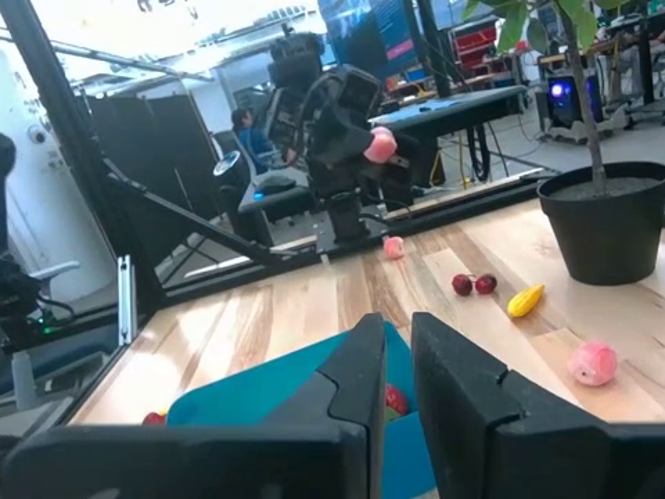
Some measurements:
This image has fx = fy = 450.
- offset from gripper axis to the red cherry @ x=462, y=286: 11.1 centimetres right, then 16.2 centimetres down
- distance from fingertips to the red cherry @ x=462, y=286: 41.9 centimetres
